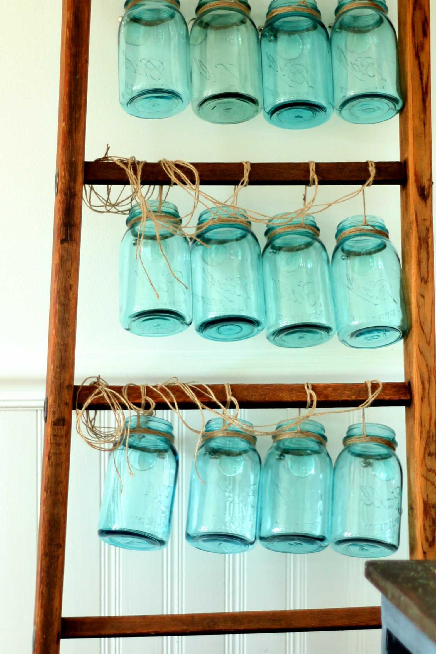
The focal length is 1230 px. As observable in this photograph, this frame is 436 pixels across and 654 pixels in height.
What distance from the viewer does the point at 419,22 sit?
1.83 metres

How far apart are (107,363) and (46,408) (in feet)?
0.69

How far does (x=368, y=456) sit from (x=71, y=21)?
779 millimetres

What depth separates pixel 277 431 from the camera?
184cm

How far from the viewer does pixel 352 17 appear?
1.86 metres

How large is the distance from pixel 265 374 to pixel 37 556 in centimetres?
47

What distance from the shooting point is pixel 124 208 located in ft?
6.60

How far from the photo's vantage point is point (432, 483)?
1.85m

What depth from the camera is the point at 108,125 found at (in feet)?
6.77

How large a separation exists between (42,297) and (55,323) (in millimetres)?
254

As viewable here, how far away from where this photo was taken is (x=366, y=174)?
1862mm

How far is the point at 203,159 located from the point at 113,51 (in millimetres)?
232

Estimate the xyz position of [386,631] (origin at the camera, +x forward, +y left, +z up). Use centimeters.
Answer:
(129, -18, -32)

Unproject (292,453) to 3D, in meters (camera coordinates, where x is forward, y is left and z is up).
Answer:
(1.84, -0.11, -0.19)

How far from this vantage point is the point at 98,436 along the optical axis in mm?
1884

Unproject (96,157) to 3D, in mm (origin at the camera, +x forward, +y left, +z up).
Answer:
(2073, 204, 284)

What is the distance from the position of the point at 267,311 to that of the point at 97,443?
342mm

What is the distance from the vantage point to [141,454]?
1.89m
